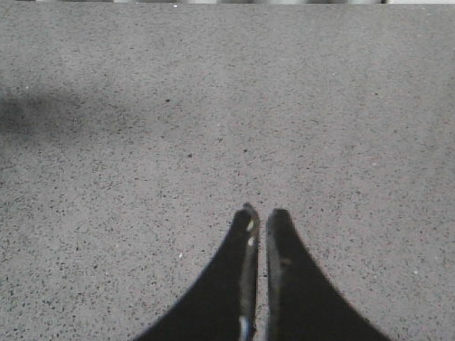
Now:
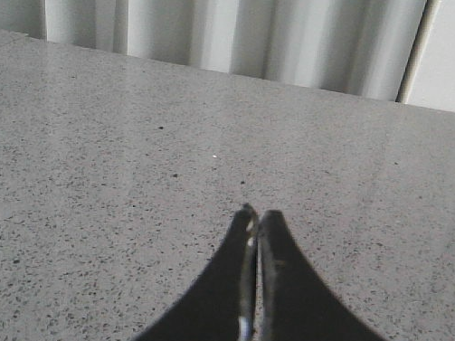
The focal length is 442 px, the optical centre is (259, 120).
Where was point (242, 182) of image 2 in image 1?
[245, 150]
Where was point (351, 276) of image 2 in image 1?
[335, 229]
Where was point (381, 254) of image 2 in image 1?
[359, 202]
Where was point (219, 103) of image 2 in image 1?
[213, 52]
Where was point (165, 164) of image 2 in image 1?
[180, 144]
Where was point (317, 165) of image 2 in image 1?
[307, 114]
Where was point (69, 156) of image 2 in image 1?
[101, 153]
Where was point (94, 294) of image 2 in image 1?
[155, 283]
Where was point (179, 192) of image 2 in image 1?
[196, 173]
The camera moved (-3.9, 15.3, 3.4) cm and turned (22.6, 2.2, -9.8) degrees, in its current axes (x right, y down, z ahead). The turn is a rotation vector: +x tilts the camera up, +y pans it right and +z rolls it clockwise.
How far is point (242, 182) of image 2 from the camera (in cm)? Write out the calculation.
Match in image 1: (245, 150)
Lens distortion: small
Without the rotation = (245, 150) rotated by (-22.6, -2.2, 9.8) degrees = (204, 335)
Disparity in y = 335 - 182 = 153 px
Pixels from centre = 335 - 120 = 215 px
Depth = (focal length * move down - pixels from centre * move ahead) / disparity = (442 * 15.3 - 215 * 3.4) / 153 = (6762.6 - 731) / 153 = 6031.6 / 153 = 39.4 cm
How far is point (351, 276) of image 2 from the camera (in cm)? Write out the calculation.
Match in image 1: (335, 229)
Lens distortion: small
Without the rotation = (335, 229) rotated by (-22.6, -2.2, 9.8) degrees = (291, 458)
Disparity in y = 458 - 276 = 182 px
Pixels from centre = 458 - 120 = 338 px
Depth = (focal length * move down - pixels from centre * move ahead) / disparity = (442 * 15.3 - 338 * 3.4) / 182 = (6762.6 - 1149.2) / 182 = 5613.4 / 182 = 30.8 cm
